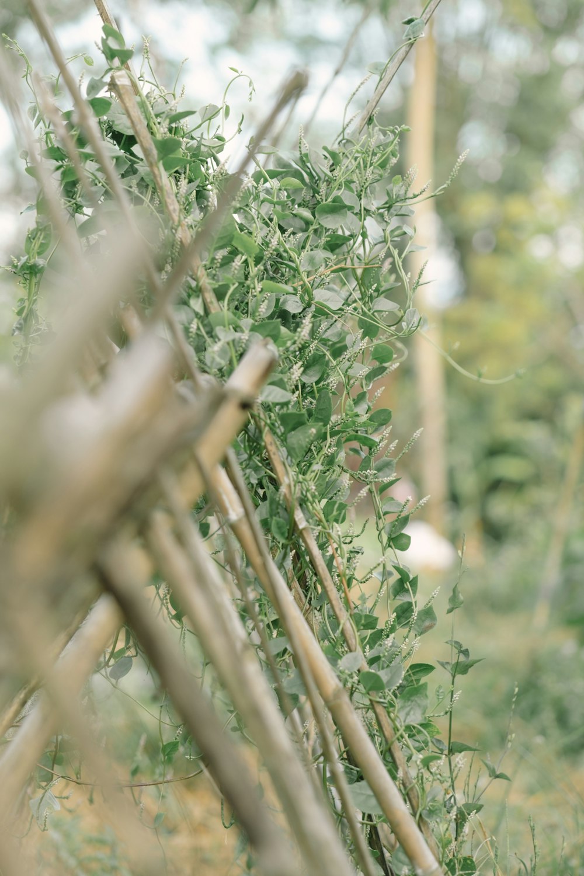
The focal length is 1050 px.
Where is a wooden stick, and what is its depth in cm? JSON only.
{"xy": [343, 625], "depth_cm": 194.0}
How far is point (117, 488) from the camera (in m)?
1.739
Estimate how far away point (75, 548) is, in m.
1.737
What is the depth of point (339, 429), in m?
1.970
